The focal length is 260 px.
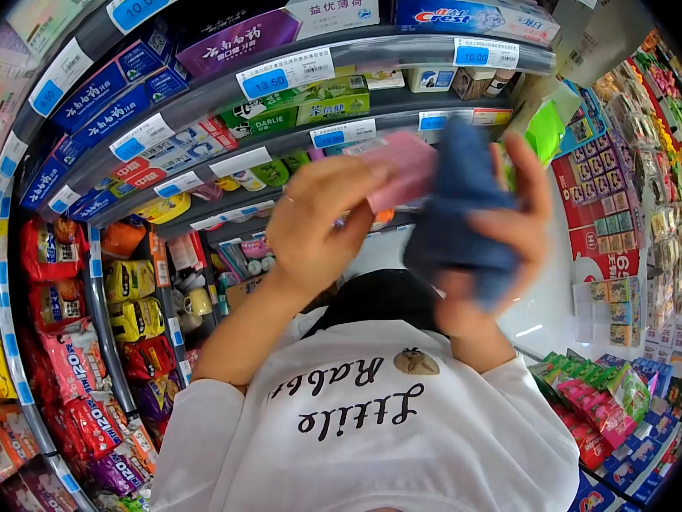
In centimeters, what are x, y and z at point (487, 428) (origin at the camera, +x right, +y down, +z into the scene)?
(13.2, 15.1, 16.8)

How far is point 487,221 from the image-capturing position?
10.6cm

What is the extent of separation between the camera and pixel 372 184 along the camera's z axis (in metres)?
0.147

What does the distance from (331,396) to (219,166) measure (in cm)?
36.2

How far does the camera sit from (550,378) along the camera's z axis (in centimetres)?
62.1

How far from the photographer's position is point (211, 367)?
264 mm

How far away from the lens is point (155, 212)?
0.562 metres

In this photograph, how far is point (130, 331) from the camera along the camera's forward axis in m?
0.562

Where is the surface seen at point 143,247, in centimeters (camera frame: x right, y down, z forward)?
(-68.0, -3.0, 71.8)

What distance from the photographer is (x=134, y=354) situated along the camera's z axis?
1.851 feet

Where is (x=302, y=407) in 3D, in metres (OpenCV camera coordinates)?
(-0.038, 0.154, 0.235)

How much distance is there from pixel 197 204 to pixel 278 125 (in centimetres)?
42.6

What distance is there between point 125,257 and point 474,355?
40.38 inches

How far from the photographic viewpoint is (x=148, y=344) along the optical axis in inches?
24.41

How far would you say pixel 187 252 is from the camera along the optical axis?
97.9 centimetres

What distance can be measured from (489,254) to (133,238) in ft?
3.181
